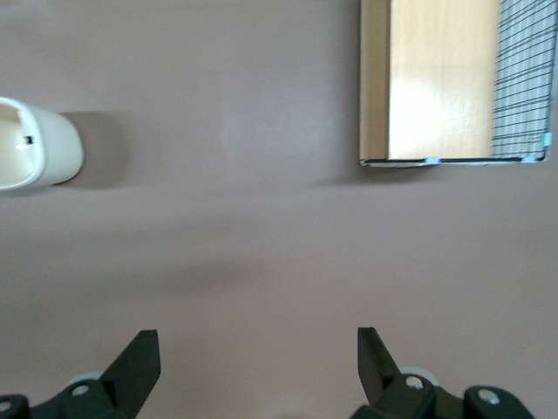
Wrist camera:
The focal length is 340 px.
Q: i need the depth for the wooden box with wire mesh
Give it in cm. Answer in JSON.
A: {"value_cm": 47.6}
